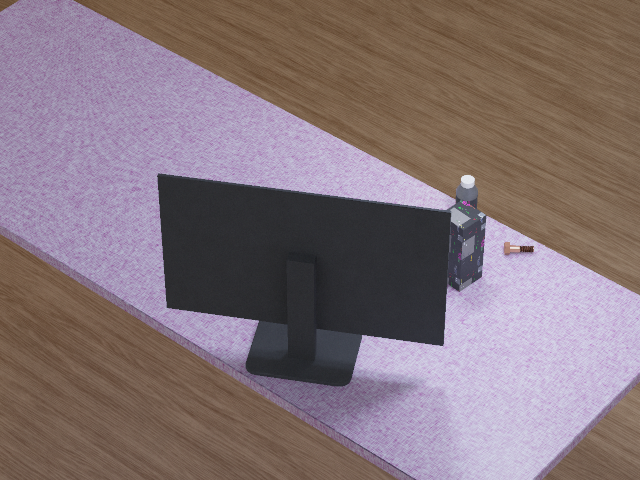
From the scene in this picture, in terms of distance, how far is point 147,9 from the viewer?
20.268 feet

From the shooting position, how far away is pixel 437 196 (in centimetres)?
446.3

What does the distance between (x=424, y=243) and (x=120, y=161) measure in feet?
3.291

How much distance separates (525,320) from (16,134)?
4.267ft

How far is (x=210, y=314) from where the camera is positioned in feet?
13.706

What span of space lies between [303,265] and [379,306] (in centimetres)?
18.6

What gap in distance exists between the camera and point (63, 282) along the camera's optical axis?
5.248m

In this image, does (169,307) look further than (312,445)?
No

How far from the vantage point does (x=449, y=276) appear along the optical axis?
4.228m

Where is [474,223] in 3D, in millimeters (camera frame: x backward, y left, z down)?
(-4128, -322, -34)

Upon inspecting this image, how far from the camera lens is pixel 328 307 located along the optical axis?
3.988 m

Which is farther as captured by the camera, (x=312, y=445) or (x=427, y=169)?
(x=427, y=169)

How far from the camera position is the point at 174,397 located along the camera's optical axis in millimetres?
4934

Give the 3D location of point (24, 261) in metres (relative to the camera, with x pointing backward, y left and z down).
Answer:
(-5.309, 0.792, 0.058)

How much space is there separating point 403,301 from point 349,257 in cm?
14.8

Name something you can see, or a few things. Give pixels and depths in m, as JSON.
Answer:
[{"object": "monitor", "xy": [305, 271], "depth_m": 3.898}]

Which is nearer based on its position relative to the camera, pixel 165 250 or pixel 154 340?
pixel 165 250

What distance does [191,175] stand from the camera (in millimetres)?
4518
